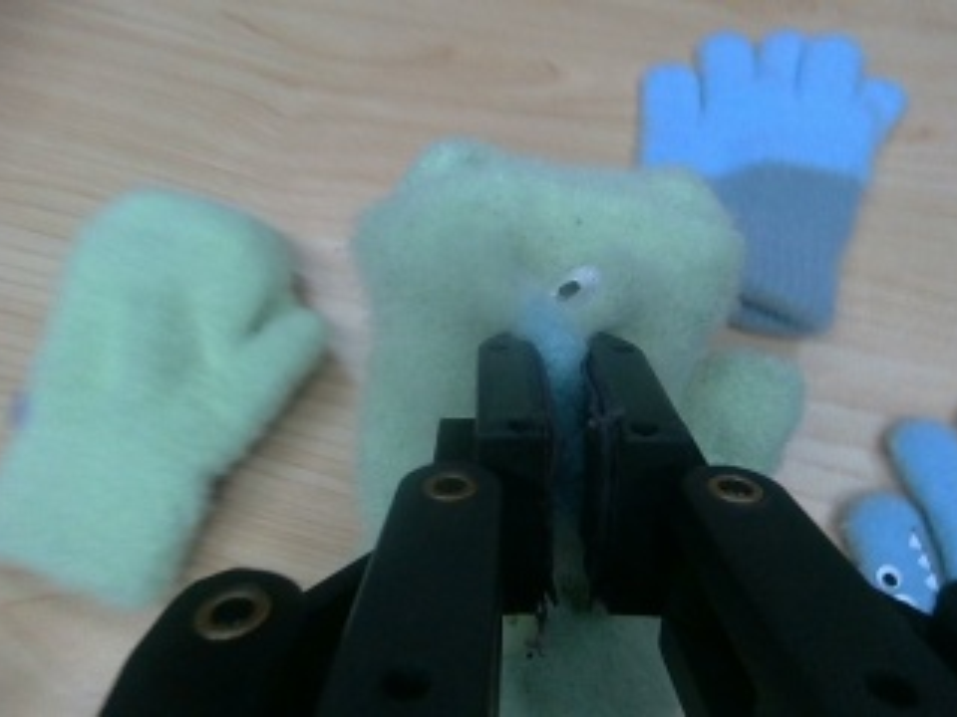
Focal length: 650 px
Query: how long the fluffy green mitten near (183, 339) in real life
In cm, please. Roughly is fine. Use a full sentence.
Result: The object referred to as the fluffy green mitten near (183, 339) is roughly 11 cm long.
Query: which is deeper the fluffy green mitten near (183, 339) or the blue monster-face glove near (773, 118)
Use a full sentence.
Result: For the fluffy green mitten near (183, 339) versus the blue monster-face glove near (773, 118), the deeper object is the blue monster-face glove.
